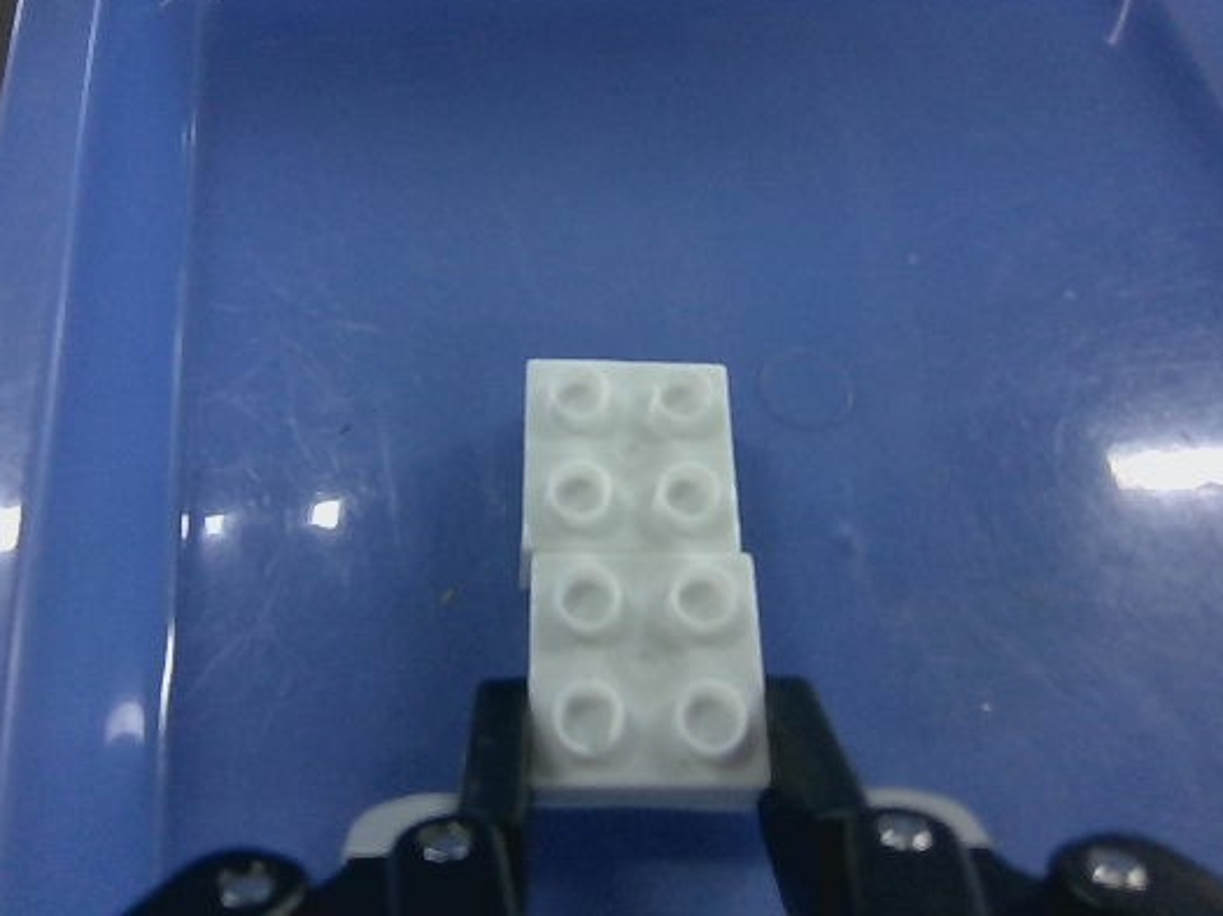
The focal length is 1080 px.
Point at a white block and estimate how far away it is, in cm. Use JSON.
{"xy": [644, 642], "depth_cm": 14.6}
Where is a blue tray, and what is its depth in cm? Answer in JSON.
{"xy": [877, 106], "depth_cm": 23.0}
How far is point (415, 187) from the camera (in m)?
0.213
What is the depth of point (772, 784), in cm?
13.8
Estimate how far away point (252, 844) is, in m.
0.153
